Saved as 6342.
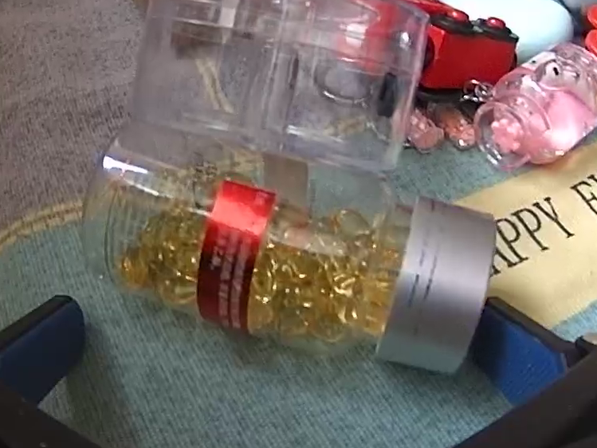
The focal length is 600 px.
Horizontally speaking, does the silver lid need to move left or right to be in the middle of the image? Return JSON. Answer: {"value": "left"}
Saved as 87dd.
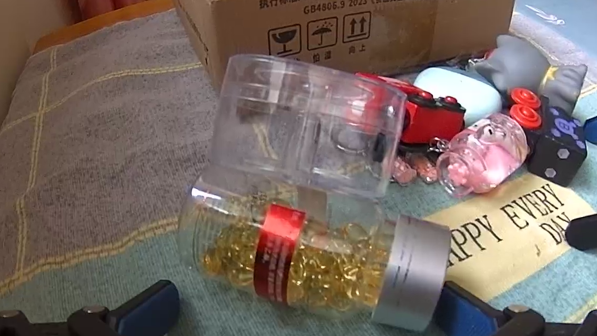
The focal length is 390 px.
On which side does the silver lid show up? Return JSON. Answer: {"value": "right"}
